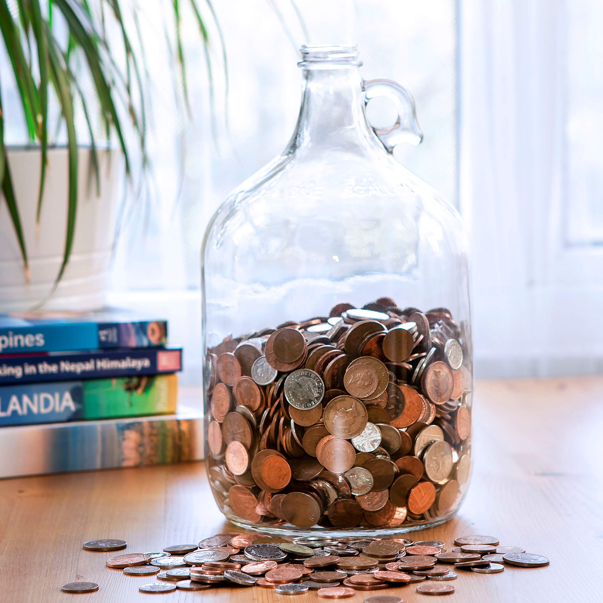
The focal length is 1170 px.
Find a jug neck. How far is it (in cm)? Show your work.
Pixel: (331, 100)
Edge pixels: (330, 149), (331, 46)
Apparent size = √((331 - 330)² + (149 - 46)²) = 103 px
Real size ≈ 6.3 cm
Distance = focal length · real size / apparent size = 1170 · 6.3 / 103 = 71.6 cm
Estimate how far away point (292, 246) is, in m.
0.72
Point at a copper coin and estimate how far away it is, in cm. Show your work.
Pixel: (476, 540)
Edge pixels: (454, 540), (498, 540)
Apparent size = 498 - 454 = 44 px
Real size ≈ 2.5 cm
Distance = focal length · real size / apparent size = 1170 · 2.5 / 44 = 66.5 cm
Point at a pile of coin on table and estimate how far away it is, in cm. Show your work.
Pixel: (315, 565)
Edge pixels: (66, 587), (547, 561)
Apparent size = √((547 - 66)² + (587 - 561)²) = 482 px
Real size ≈ 26.3 cm
Distance = focal length · real size / apparent size = 1170 · 26.3 / 482 = 63.8 cm
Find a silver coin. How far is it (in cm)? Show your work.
Pixel: (526, 559)
Edge pixels: (502, 557), (548, 562)
Apparent size = √((548 - 502)² + (562 - 557)²) = 46 px
Real size ≈ 2.5 cm
Distance = focal length · real size / apparent size = 1170 · 2.5 / 46 = 63.6 cm
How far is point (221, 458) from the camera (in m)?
0.71
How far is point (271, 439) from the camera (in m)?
0.67
